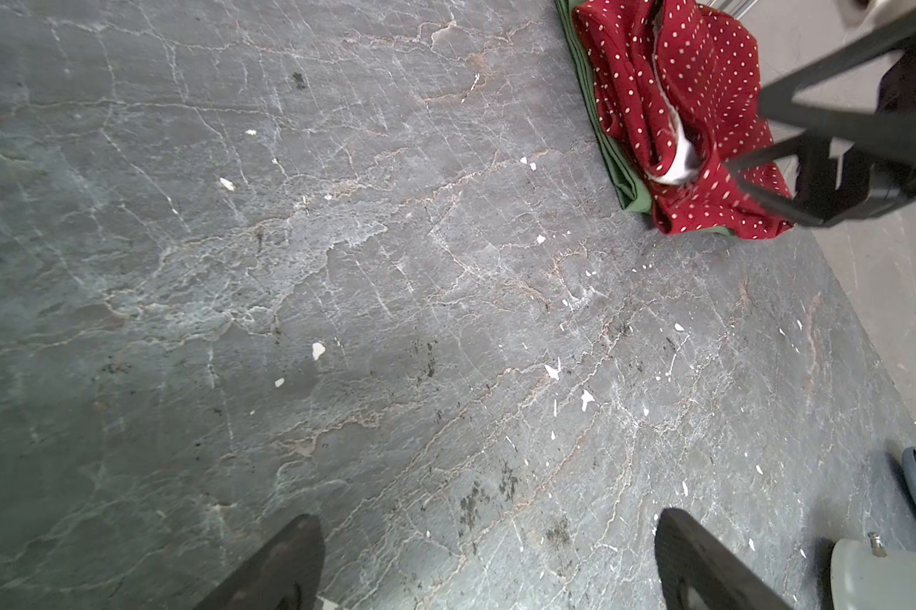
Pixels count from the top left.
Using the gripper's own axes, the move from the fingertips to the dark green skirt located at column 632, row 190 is 10.1 cm to the right, 4.6 cm up and 22.2 cm forward.
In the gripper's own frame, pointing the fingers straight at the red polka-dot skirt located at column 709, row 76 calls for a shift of 17.7 cm to the right and 11.8 cm up.
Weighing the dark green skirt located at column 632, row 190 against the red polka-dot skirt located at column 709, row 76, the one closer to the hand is the dark green skirt.
